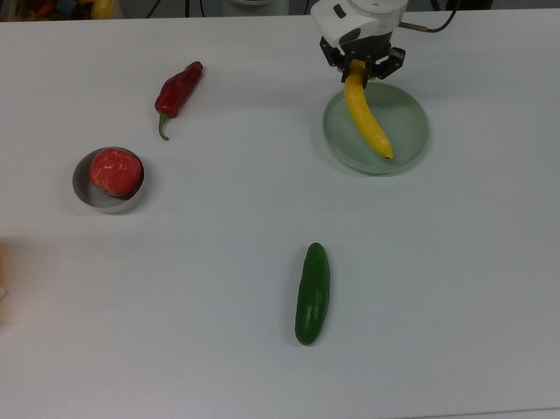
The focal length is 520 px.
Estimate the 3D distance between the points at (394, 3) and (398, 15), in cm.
3.4
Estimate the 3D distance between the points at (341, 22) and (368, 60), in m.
0.135
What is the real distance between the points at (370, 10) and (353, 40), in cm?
8.3
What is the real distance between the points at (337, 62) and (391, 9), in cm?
19.6
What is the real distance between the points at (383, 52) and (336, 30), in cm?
13.6
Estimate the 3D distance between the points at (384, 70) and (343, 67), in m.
0.070
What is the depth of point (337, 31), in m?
0.702
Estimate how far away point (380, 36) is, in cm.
75.0
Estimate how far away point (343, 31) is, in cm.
70.0
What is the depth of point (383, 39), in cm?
76.1
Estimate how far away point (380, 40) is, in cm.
75.9
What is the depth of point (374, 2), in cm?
67.5
